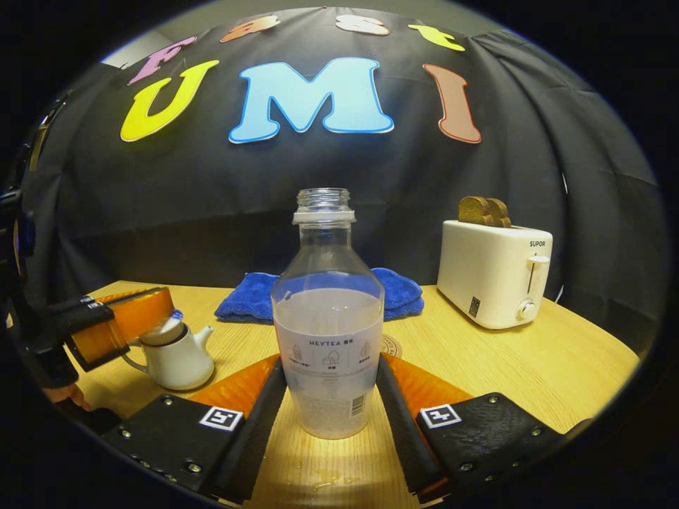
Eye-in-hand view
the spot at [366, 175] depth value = 0.41 metres.
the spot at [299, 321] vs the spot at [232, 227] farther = The spot at [232, 227].
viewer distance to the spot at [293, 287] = 0.10 metres.
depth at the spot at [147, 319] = 0.11 metres.
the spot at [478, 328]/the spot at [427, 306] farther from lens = The spot at [427, 306].
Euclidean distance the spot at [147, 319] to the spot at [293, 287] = 0.13 metres.
